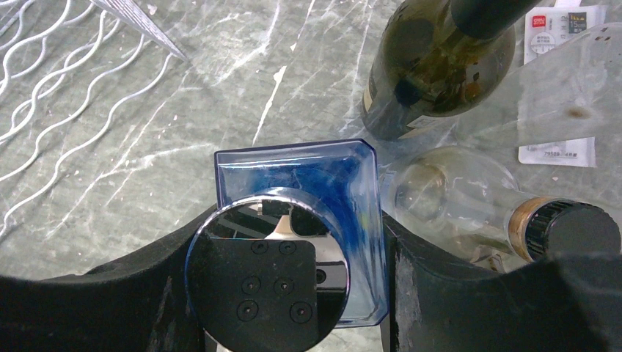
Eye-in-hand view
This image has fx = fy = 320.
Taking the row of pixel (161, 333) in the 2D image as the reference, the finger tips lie above it.
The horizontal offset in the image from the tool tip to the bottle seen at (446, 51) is 6.9 cm right.
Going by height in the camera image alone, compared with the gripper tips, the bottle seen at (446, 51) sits higher.
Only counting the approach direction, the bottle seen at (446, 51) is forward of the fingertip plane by 6.4 cm.
